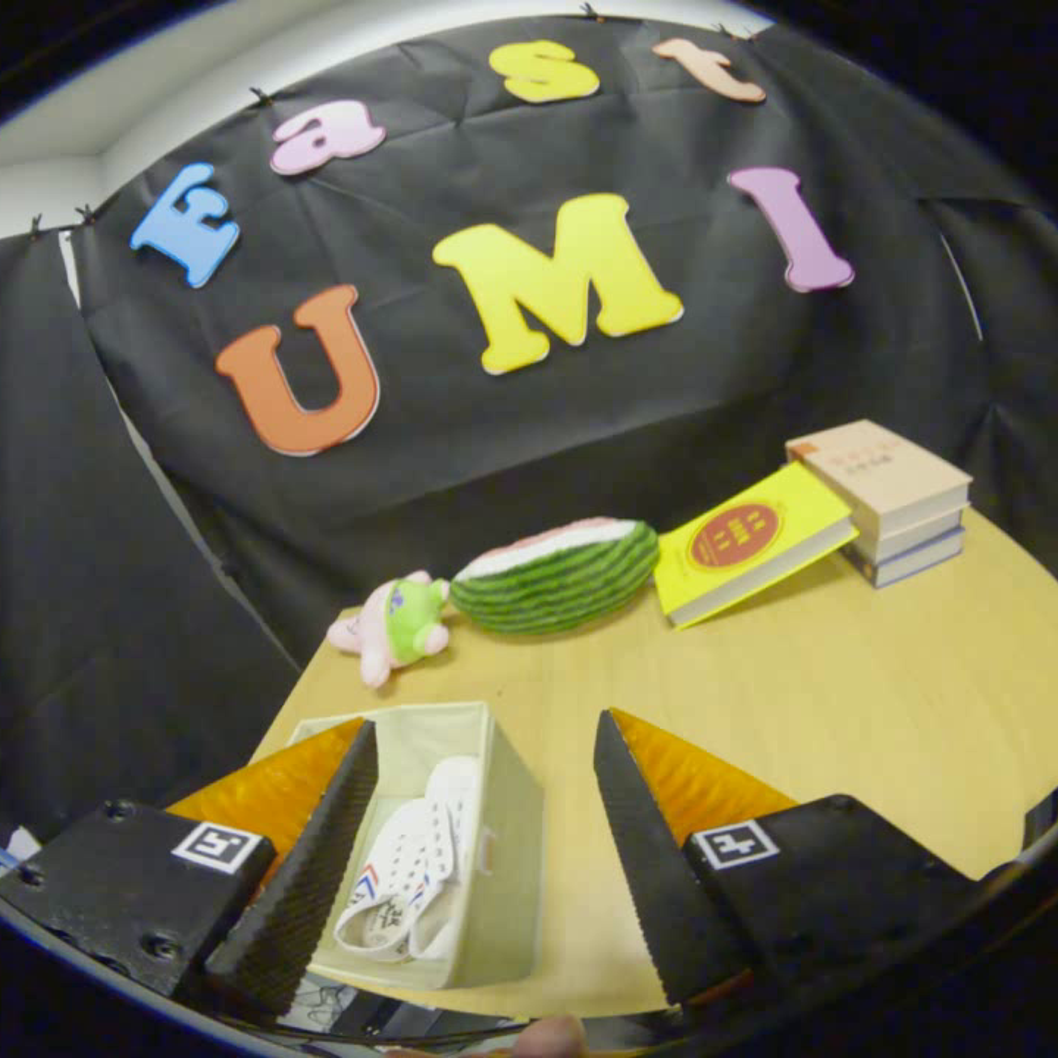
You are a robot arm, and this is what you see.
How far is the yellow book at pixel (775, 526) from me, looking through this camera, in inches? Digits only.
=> 20.6
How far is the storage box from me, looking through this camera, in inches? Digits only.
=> 14.4
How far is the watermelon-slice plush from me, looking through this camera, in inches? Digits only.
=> 23.2
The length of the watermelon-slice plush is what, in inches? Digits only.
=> 11.3
